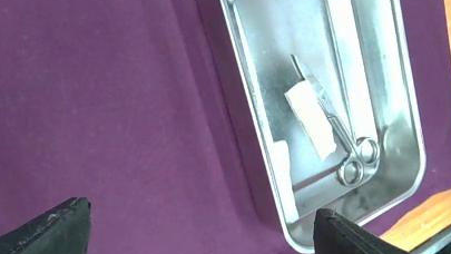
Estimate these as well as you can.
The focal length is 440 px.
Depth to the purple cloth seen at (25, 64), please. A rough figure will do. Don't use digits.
Two hundred sixty-seven millimetres.
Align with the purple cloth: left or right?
Left.
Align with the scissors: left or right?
Right.
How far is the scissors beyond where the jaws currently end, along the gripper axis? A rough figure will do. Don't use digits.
One hundred eighty-three millimetres.
